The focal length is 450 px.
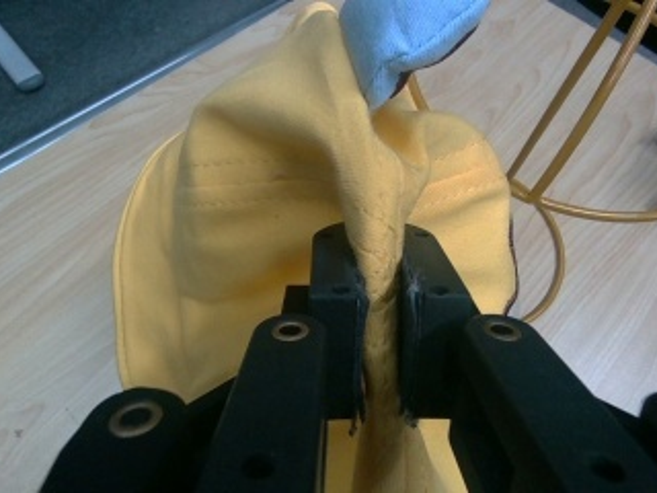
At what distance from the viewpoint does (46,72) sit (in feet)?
4.123

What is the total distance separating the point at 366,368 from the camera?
3.43 inches

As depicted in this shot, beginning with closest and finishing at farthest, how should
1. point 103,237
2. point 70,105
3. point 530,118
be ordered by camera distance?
point 103,237 < point 530,118 < point 70,105

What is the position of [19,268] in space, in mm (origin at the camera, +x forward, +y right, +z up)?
(346, -242, -17)

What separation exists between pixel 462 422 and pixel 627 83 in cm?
52.3

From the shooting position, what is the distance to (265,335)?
0.071 m

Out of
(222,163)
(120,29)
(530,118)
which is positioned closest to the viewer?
(222,163)

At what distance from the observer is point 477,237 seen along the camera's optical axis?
0.152m

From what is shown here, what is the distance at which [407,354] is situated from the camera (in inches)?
3.25

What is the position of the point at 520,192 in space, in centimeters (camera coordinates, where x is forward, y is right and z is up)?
(39.3, 16.9, 4.8)

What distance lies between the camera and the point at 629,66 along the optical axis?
474mm

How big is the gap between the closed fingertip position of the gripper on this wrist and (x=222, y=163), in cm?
5.7

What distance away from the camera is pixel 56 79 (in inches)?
49.16

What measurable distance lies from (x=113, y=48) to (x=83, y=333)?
1263mm

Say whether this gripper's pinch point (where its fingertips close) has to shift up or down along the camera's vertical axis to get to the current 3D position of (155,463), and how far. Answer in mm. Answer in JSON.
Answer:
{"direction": "down", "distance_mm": 17}

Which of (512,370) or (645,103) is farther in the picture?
(645,103)

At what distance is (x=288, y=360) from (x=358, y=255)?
0.109 ft

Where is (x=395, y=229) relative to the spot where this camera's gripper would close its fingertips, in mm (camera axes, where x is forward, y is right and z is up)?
(-20, 4, 11)

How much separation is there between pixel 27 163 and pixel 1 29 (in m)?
1.233

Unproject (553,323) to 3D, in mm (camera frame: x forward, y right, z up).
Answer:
(343, 174, -60)

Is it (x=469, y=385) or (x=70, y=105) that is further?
(x=70, y=105)

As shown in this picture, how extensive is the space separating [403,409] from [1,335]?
1.144 ft

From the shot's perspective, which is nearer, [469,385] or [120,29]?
[469,385]

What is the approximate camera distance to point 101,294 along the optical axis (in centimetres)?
33.9

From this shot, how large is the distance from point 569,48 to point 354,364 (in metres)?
0.531

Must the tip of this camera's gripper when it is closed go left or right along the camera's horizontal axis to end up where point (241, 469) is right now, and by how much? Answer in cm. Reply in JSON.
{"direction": "left", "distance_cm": 1.9}

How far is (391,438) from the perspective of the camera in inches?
3.39
